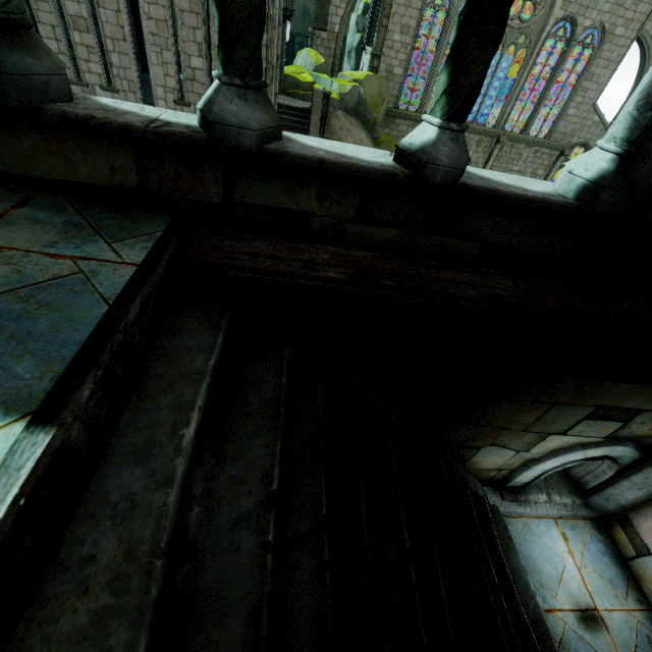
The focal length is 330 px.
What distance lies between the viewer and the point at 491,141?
26.2 m

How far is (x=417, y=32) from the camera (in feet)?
71.3

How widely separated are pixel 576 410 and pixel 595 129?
34.1m

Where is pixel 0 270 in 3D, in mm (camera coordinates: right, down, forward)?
(-1158, -198, 1160)

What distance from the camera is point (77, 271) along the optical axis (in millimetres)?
1226

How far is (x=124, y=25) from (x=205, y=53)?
2358 mm

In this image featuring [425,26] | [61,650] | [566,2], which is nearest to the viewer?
[61,650]

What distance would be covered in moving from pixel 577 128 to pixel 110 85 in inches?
1258

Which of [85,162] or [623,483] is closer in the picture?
[85,162]

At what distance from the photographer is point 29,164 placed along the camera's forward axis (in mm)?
1532

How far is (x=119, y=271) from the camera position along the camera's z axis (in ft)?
4.16

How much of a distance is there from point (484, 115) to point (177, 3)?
33577 mm

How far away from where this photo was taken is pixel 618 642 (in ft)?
10.9

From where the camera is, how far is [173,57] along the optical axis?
10.5 m

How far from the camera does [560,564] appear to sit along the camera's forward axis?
375cm

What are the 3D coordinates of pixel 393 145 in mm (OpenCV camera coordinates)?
(4737, -12645, 22797)

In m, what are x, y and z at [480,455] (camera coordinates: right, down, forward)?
(1.72, 1.45, 3.63)

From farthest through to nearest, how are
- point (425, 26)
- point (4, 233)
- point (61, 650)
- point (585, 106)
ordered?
point (425, 26), point (585, 106), point (4, 233), point (61, 650)

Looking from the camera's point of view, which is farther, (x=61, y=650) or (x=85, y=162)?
(x=85, y=162)

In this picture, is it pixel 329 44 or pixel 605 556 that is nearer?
pixel 605 556

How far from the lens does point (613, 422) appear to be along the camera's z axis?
3.18 m

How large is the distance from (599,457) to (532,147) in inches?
1229

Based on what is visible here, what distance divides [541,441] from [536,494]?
1.21m
